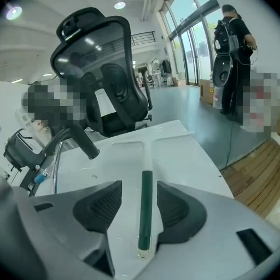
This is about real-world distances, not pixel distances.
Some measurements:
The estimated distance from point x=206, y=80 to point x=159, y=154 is 201.2 centimetres.
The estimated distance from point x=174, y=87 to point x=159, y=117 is 272.2 centimetres.
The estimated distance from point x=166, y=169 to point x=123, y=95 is 49.9 centimetres.
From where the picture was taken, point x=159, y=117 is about 139.2 centimetres away.
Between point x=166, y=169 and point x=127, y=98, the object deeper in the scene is point x=127, y=98.
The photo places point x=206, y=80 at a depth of 117.0 centimetres.
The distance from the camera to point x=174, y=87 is 304.2 centimetres.
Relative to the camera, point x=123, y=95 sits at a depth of 49.1 centimetres.
